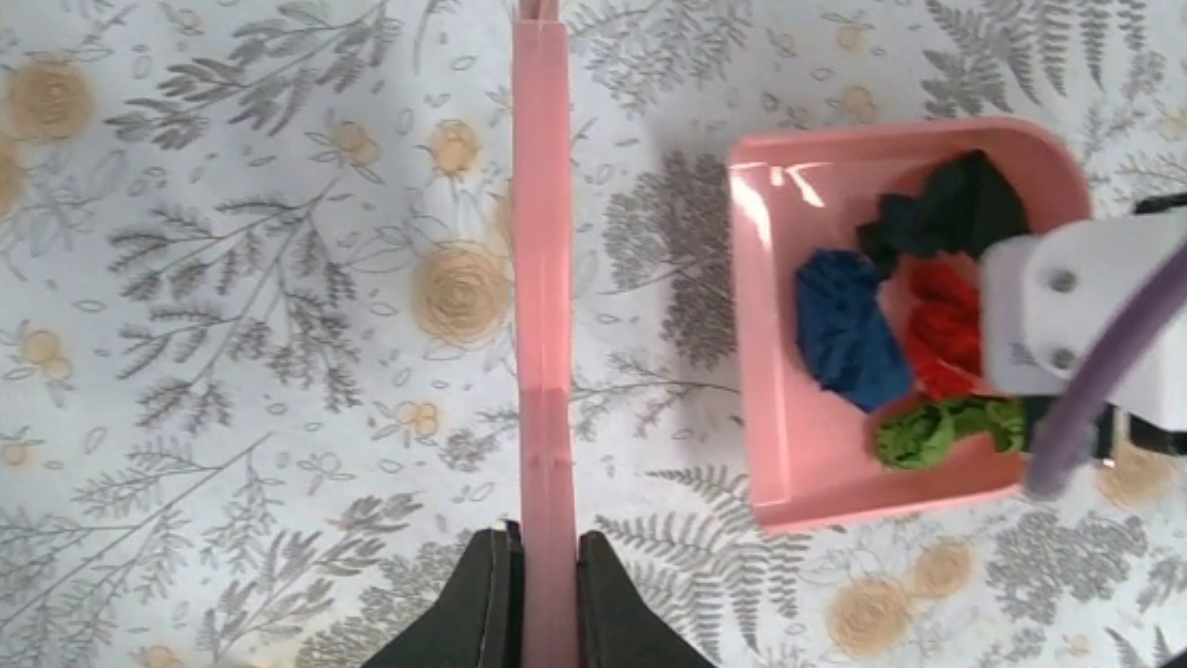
Could you estimate how far the dark blue scrap at pixel 850,351 is from the camera?
A) 21.7 centimeters B) 33.3 centimeters
-> B
Could you tell me the width of the dark blue scrap at pixel 850,351?
A) 3.2 centimeters B) 1.7 centimeters
-> A
i need the depth for the pink dustpan
A) 34.1 centimeters B) 24.1 centimeters
-> A
Next: overall length of the dark blue scrap at pixel 850,351.
A) 6.1 centimeters B) 2.6 centimeters C) 4.0 centimeters D) 9.4 centimeters
-> A
